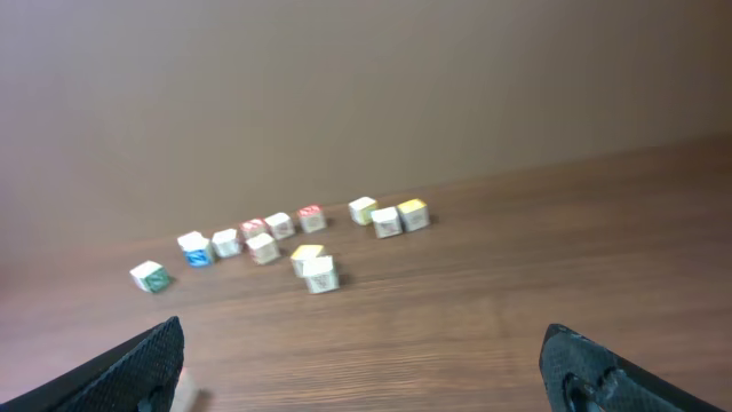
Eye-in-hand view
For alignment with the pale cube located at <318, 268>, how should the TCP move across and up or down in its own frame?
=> 5.3 cm to the left, then 17.2 cm down
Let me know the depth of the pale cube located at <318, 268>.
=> approximately 42.7 cm
